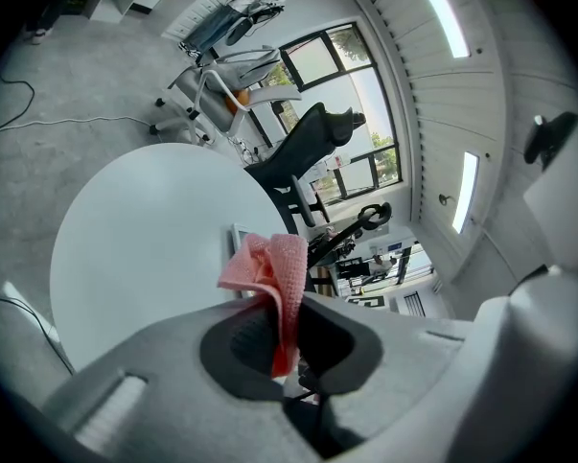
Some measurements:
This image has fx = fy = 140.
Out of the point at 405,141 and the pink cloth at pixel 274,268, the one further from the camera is the point at 405,141.
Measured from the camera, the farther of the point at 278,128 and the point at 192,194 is the point at 278,128.
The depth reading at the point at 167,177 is 156 millimetres.
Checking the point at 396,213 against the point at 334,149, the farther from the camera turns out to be the point at 396,213.
